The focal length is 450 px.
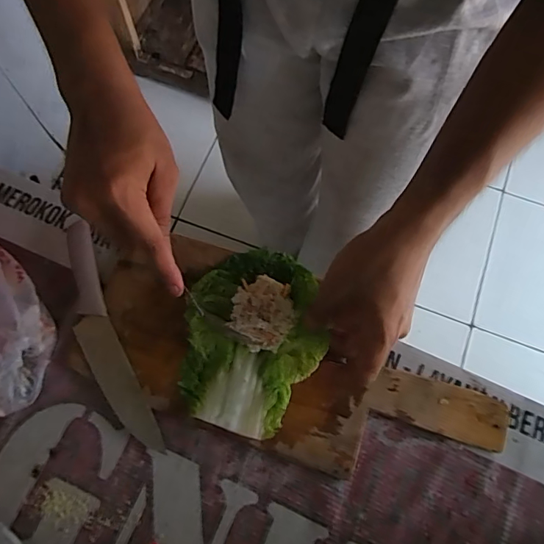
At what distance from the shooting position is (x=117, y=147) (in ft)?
0.98

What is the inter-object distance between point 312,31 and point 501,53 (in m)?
0.19

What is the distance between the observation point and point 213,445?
38.2cm

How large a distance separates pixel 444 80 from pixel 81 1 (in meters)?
0.32

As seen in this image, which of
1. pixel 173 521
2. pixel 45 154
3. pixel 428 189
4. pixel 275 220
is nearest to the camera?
pixel 428 189

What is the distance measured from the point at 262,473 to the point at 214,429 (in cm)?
5.4

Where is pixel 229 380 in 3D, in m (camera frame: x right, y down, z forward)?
(-0.036, 0.094, 0.387)

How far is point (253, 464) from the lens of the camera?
0.38 metres

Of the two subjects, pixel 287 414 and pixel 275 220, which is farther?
pixel 275 220

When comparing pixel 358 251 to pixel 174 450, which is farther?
pixel 174 450

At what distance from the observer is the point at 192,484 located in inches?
14.61

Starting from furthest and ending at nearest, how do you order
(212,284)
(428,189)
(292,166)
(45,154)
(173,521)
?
(45,154) → (292,166) → (212,284) → (173,521) → (428,189)

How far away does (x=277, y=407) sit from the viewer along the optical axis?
384 mm

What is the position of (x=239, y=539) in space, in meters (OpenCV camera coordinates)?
(-0.026, 0.214, 0.358)

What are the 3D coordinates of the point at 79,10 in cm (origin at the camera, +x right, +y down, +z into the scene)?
(-12.8, -17.4, 29.9)

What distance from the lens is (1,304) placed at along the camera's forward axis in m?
0.36

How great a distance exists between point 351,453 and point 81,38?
372 mm

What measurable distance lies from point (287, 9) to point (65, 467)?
457 mm

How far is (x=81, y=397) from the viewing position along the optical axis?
392 mm

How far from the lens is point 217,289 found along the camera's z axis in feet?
1.39

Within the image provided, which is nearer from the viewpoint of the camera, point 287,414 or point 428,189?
point 428,189

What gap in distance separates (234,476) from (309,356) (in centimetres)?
11.7

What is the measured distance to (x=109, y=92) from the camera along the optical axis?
1.016 feet
